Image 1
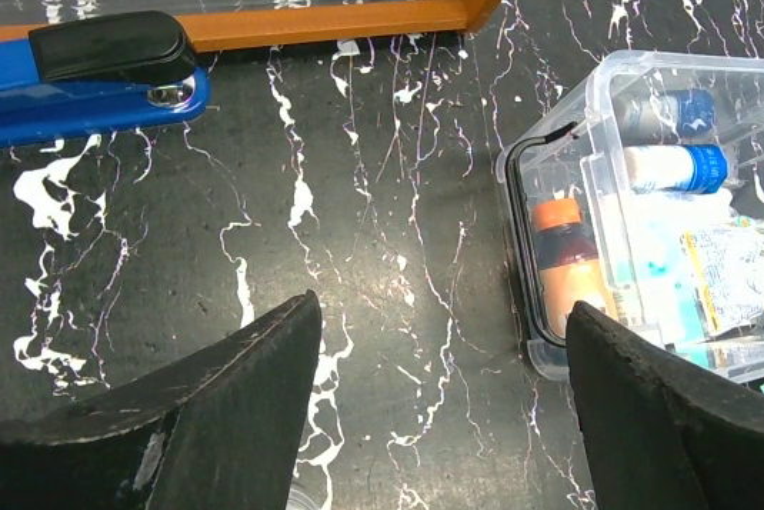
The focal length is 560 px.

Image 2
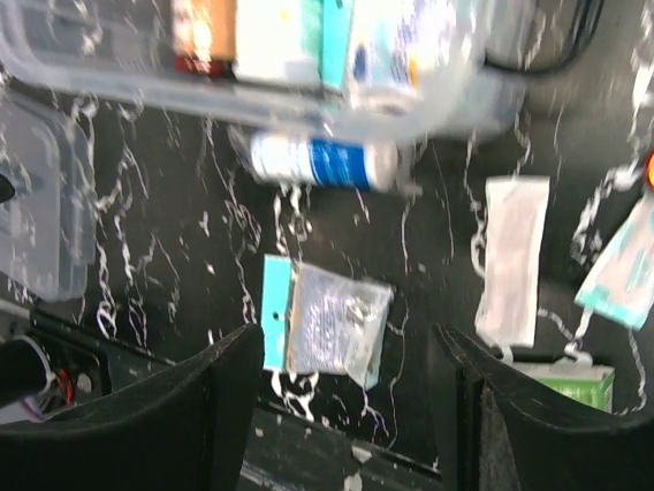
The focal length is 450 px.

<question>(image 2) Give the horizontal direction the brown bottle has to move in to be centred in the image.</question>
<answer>right</answer>
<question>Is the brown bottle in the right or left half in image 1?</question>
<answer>right</answer>
